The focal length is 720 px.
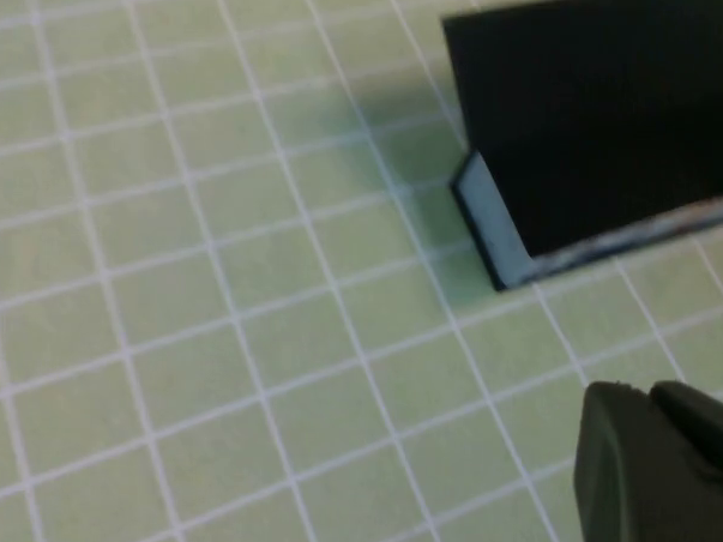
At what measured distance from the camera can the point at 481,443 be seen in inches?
12.51

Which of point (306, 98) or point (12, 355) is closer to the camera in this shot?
point (12, 355)

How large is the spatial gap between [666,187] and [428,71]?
0.142m

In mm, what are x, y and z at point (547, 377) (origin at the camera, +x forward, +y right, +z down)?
(337, 87, 50)

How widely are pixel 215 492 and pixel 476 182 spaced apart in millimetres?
185

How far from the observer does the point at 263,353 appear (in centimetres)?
32.4

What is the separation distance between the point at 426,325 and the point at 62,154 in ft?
0.632

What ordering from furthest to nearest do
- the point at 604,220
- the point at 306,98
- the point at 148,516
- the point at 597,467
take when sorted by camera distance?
the point at 306,98 → the point at 604,220 → the point at 148,516 → the point at 597,467

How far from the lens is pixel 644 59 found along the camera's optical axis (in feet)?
1.173

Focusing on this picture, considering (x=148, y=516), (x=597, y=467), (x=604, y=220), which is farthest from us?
(x=604, y=220)

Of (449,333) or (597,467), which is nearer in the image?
(597,467)

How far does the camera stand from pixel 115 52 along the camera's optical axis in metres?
0.382

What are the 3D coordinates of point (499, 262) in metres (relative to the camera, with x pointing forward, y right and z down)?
(0.346, 0.066, -0.004)

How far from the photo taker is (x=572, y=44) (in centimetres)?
35.2

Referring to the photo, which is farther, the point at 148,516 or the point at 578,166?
the point at 578,166

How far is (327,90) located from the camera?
39.1 centimetres

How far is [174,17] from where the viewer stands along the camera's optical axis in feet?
1.304

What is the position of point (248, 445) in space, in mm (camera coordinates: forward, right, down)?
(306, -48, 74)

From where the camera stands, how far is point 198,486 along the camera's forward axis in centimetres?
29.7

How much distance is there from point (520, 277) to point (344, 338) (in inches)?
3.49

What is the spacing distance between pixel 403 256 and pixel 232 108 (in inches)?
4.67

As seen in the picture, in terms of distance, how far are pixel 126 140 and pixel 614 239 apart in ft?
0.788

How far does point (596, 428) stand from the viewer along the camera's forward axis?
0.104 meters
